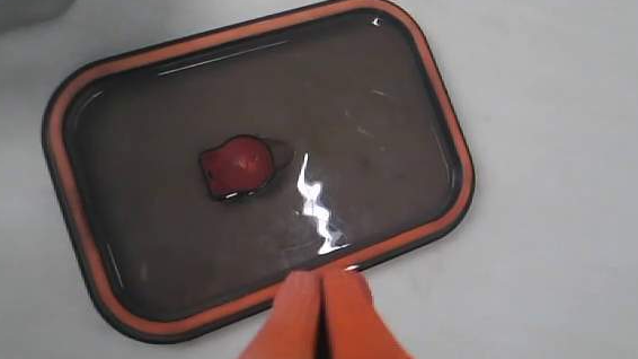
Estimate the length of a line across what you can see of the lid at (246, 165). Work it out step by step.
Real size ≈ 22.4 cm
Edge pixels: (67, 225), (449, 98)
Size in the image = √((449 − 67)² + (225 − 98)²) = 403 px
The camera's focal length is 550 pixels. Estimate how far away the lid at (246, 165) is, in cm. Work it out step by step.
Distance = focal length × real size ÷ size in the image = 550 × 22.4 ÷ 403 = 30.6 cm
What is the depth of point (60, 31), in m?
0.305
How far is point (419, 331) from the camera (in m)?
0.320
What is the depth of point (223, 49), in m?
0.319
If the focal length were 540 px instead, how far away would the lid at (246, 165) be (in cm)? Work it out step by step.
Distance = focal length × real size ÷ size in the image = 540 × 22.4 ÷ 403 = 30.0 cm
